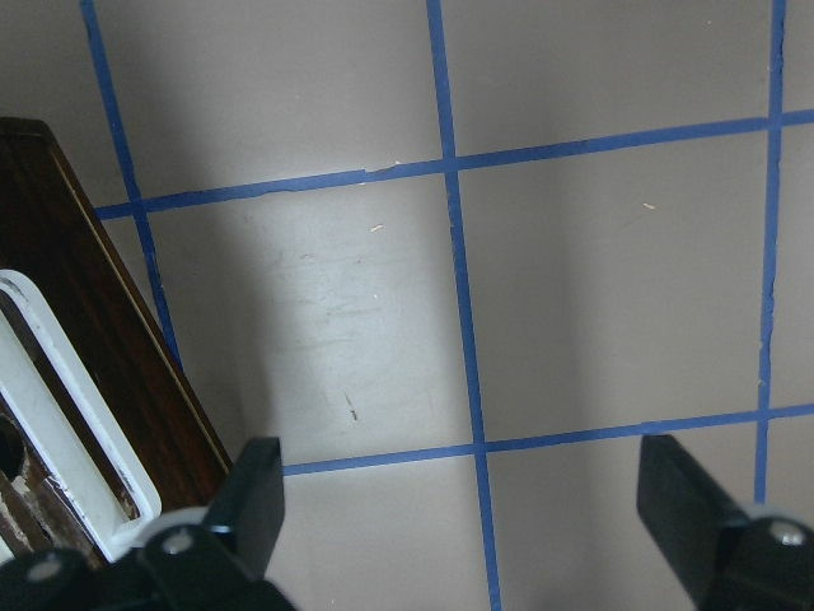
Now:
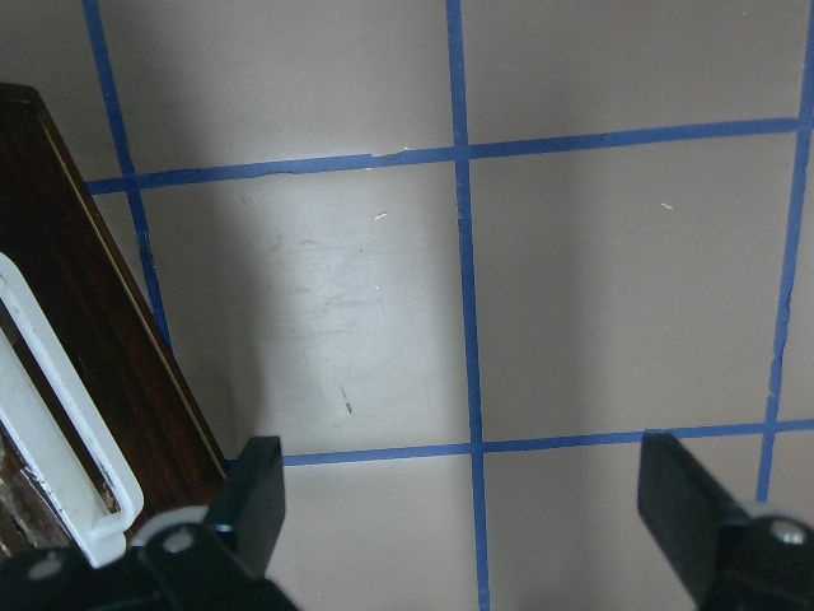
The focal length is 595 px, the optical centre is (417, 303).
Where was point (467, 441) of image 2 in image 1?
[469, 441]
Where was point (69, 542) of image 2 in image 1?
[92, 547]
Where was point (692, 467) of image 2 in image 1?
on the gripper
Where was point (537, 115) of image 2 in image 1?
[520, 125]
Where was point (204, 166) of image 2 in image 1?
[206, 188]
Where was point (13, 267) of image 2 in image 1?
[33, 288]
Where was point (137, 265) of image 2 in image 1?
[146, 285]
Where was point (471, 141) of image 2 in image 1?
[459, 153]
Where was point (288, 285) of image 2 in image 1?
[290, 298]
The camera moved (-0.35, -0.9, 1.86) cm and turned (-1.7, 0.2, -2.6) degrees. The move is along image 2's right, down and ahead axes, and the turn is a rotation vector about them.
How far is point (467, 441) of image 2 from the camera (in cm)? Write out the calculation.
Match in image 1: (469, 441)
Lens distortion: small
Corrected for the turn = (469, 441) rotated by (1.7, -0.2, 2.6) degrees = (461, 425)
Disparity in y = 425 - 441 = -16 px
Pixels from centre = 425 - 303 = 122 px
Depth = (focal length × move down - pixels from centre × move ahead) / disparity = (595 × (-0.9) - 122 × 1.86) / (-16) = (-535.5 - 226.92) / (-16) = -762.42 / (-16) = 47.7 cm
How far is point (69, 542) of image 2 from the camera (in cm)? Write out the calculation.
Match in image 1: (92, 547)
Lens distortion: small
Corrected for the turn = (92, 547) rotated by (1.7, -0.2, 2.6) degrees = (83, 512)
Disparity in y = 512 - 542 = -30 px
Pixels from centre = 512 - 303 = 209 px
Depth = (focal length × move down - pixels from centre × move ahead) / disparity = (595 × (-0.9) - 209 × 1.86) / (-30) = (-535.5 - 388.74) / (-30) = -924.24 / (-30) = 30.8 cm
